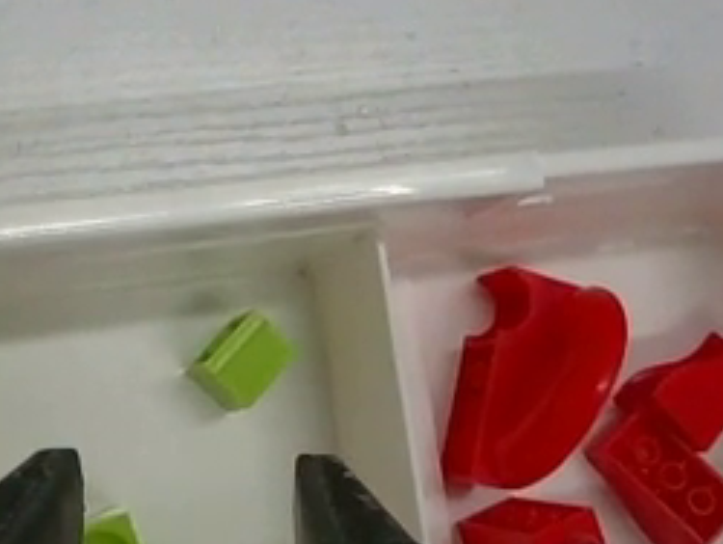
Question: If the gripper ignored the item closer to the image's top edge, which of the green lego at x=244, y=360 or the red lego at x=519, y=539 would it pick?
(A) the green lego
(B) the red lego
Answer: (B) the red lego

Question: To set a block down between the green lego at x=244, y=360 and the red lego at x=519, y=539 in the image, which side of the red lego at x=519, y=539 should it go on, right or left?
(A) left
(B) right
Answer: (A) left

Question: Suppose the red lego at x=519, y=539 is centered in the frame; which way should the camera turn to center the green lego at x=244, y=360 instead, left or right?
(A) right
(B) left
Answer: (B) left

